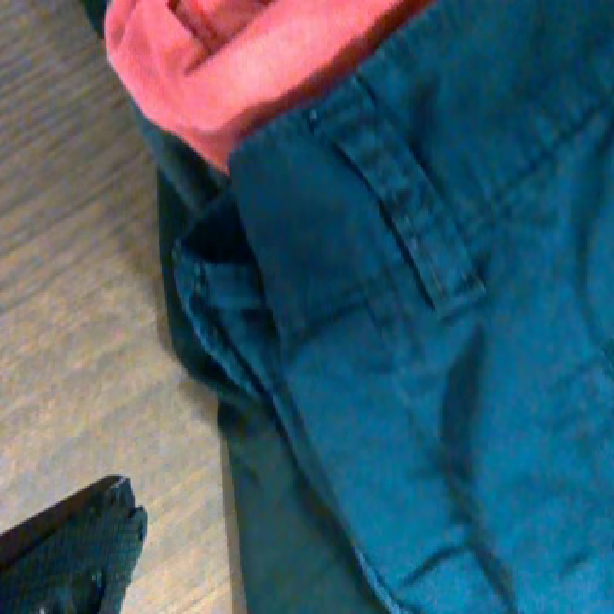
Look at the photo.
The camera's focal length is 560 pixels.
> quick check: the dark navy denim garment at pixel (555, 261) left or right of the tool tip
Right.
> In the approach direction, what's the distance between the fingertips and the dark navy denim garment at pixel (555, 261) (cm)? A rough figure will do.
5 cm.
